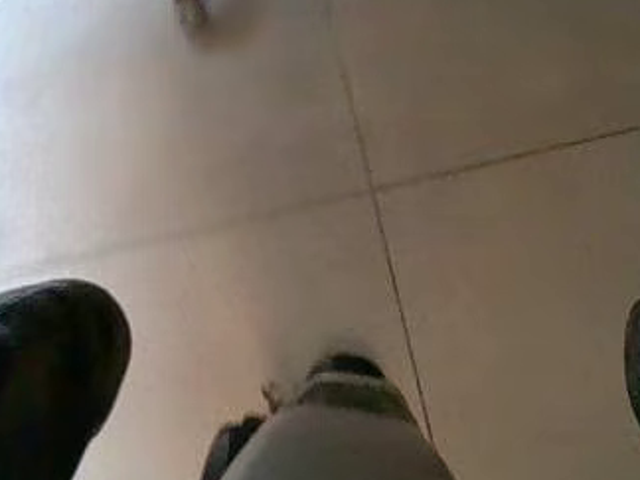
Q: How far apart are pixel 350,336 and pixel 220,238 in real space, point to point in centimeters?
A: 13.1
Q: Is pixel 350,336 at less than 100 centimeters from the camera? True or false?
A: true
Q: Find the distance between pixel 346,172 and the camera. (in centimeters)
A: 63.8
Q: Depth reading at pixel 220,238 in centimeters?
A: 64.0
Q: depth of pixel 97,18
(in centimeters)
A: 65.6
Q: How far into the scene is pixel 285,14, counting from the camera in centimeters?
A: 64.6
